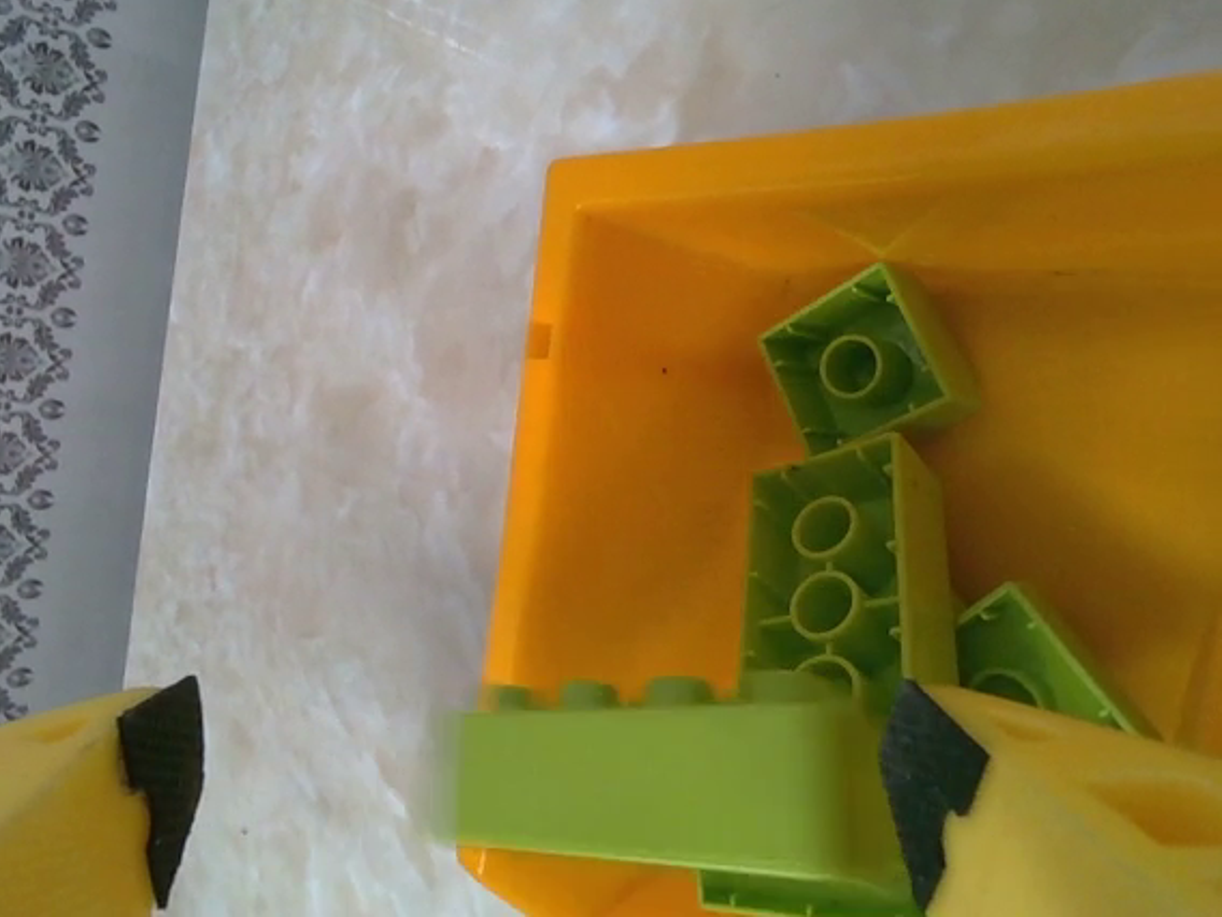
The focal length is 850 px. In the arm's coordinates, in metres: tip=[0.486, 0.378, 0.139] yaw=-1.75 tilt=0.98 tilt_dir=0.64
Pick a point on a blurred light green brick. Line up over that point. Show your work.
Blurred light green brick: at (661, 780)
Going straight down, the gripper lands at: (856, 662)
Error right in the picture ~ -0.010 m
Error up in the picture ~ -0.013 m
Picture right, in the arm's axes = (cos(yaw), sin(yaw)) = (cos(-1.75), sin(-1.75)) = (-0.178, -0.984)
Picture up, in the arm's axes = (-sin(yaw), cos(yaw)) = (0.984, -0.178)
Move = error right * picture right + error up * picture up = -0.010 * (-0.178, -0.984) + (-0.013) * (0.984, -0.178) = (-0.011, 0.012) m
New position = tip + move = (0.486, 0.378) + (-0.011, 0.012) = (0.475, 0.390) m
Distance to move = sqrt((-0.011)**2 + 0.012**2) = 0.016 m
Lined up before moving (within 0.02 m)? 0.016 < 0.02, so yes
